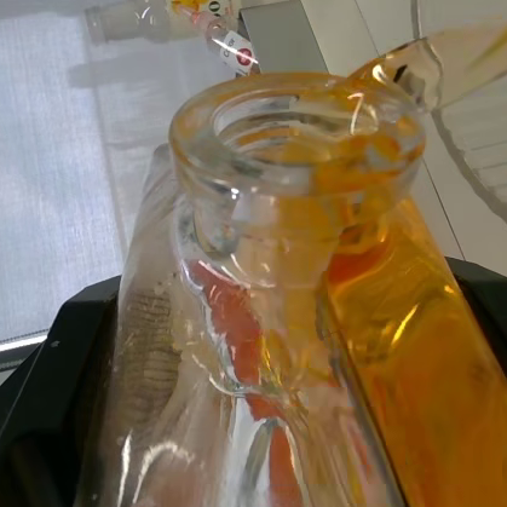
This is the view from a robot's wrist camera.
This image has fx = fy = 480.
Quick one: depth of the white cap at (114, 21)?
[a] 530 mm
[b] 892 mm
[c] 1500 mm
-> a
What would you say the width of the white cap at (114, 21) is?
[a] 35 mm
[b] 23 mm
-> a
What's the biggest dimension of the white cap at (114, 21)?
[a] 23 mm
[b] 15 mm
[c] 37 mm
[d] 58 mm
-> d
